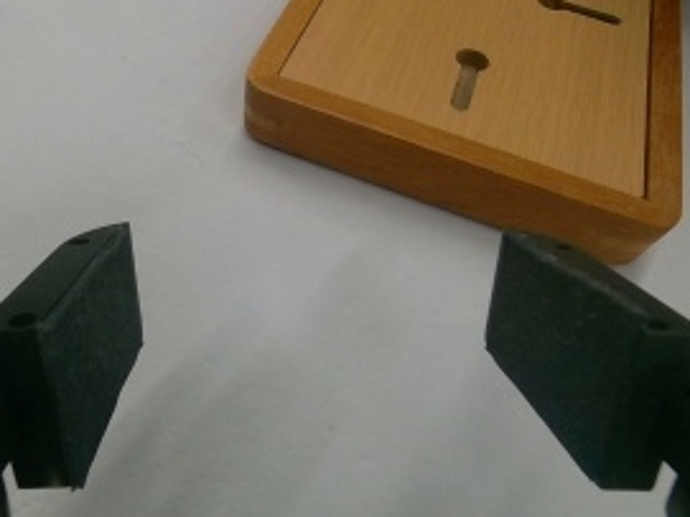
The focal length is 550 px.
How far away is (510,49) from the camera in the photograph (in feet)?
0.587

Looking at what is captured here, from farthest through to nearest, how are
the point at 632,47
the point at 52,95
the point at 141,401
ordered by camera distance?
the point at 632,47 → the point at 52,95 → the point at 141,401

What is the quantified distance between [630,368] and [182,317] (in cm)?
9.7

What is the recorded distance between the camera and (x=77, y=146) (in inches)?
6.19

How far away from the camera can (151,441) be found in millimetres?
116

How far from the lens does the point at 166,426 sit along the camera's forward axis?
119 millimetres

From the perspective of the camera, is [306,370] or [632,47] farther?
[632,47]

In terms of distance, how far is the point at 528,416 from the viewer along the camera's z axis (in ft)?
0.453

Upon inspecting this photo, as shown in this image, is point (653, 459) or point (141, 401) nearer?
point (653, 459)

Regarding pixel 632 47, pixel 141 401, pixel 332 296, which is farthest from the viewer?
pixel 632 47

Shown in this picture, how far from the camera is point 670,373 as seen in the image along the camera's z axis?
0.076 meters

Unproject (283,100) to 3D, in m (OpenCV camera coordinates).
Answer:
(-0.017, -0.043, 0.152)

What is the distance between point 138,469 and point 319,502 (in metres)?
0.039

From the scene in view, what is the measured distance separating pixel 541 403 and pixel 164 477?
76 mm

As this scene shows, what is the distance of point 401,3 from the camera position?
7.21 inches

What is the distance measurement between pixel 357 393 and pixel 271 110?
0.267ft

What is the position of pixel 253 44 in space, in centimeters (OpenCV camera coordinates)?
(-3.3, -7.6, 19.6)

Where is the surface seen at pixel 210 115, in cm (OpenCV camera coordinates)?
(-4.3, -4.5, 17.3)

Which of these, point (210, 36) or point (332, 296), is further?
point (210, 36)

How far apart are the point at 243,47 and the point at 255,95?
51 millimetres

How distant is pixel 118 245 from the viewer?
89 millimetres

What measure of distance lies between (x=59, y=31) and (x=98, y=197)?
2.97 inches

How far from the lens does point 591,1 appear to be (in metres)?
0.201
